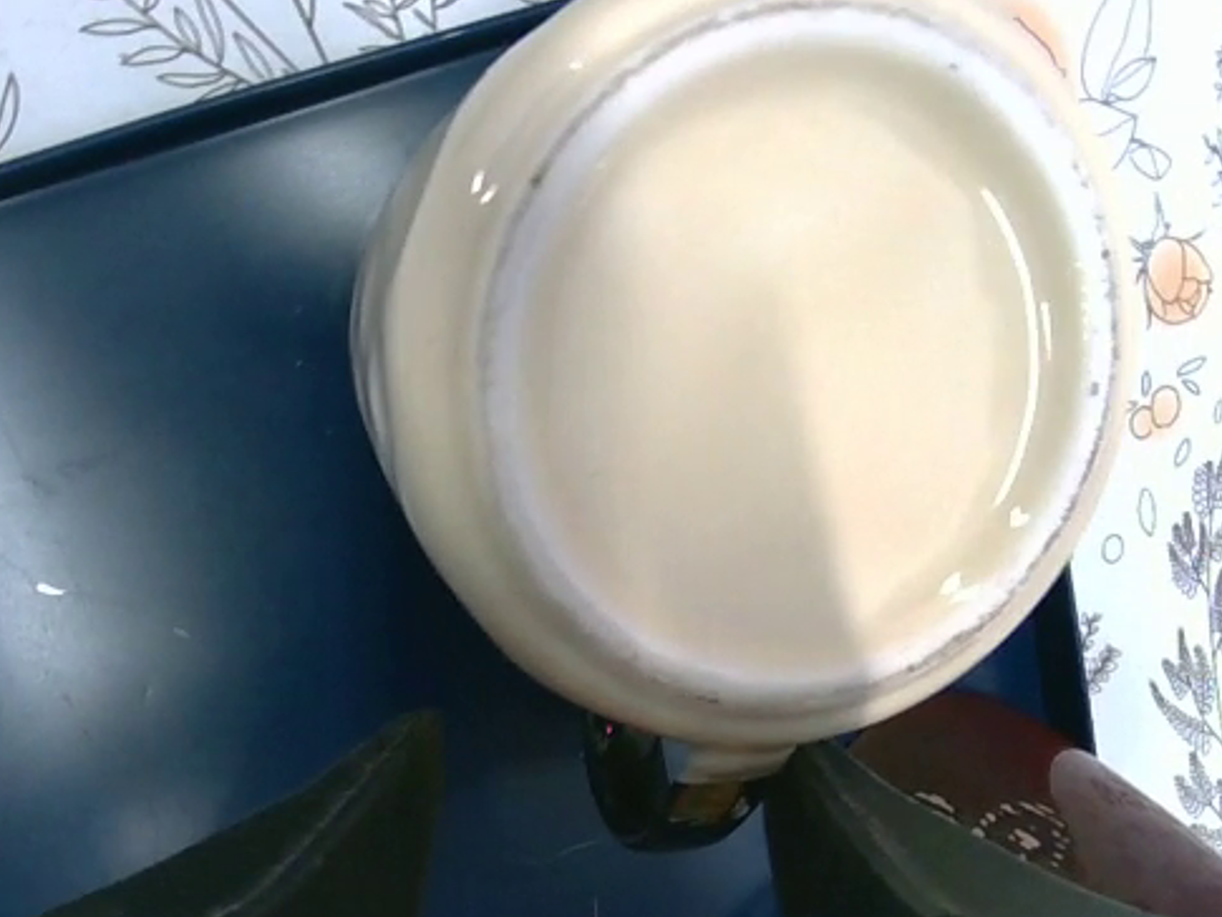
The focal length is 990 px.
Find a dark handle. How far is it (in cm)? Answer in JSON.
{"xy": [668, 799], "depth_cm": 12.4}
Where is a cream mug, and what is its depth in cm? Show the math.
Pixel: (772, 341)
Edge pixels: (434, 560), (1088, 128)
Span in pixels = √((1088 - 434)² + (560 - 128)²) = 784 px
Real span ≈ 7.8 cm
Depth = focal length × real span / span in pixels = 990 × 7.8 / 784 = 9.8 cm
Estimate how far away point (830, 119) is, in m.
0.091
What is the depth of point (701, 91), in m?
0.087
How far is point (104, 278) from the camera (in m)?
0.154
